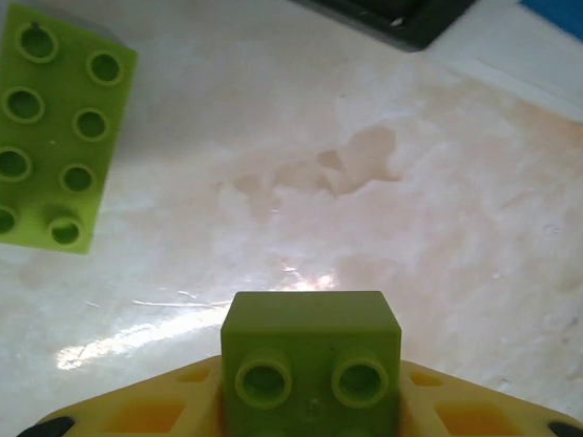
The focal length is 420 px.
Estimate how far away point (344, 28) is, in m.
0.157
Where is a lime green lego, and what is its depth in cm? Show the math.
Pixel: (63, 79)
Edges: (28, 244), (74, 27)
Span in the image = √((74 - 28)² + (244 - 27)²) = 222 px
True span ≈ 6.2 cm
Depth = focal length · true span / span in the image = 420 · 6.2 / 222 = 11.7 cm
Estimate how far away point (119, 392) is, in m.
0.072
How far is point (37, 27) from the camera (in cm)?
10.3
